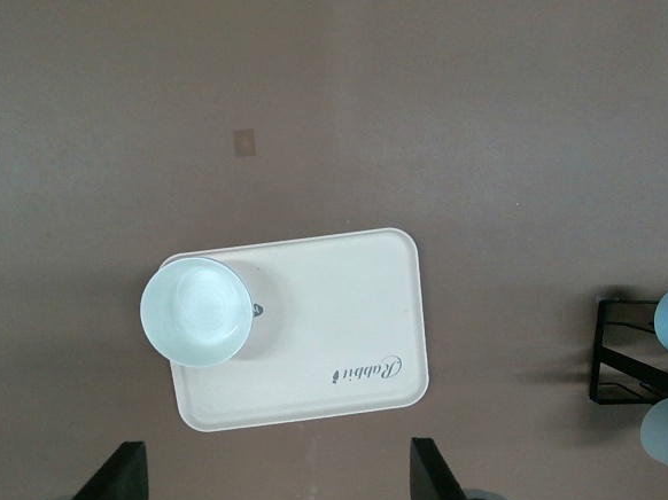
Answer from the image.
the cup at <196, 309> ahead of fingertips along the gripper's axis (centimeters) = 34.9
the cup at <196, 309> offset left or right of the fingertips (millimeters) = left by 119
